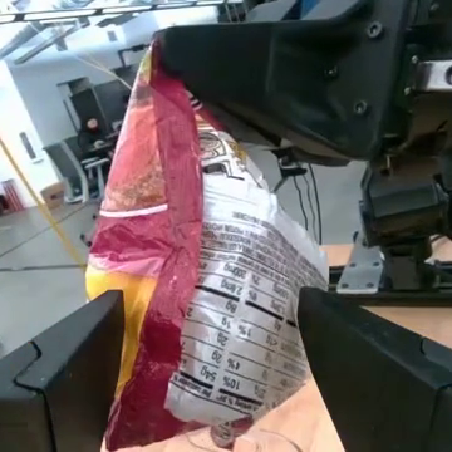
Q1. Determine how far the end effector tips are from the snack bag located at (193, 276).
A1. About 10 mm.

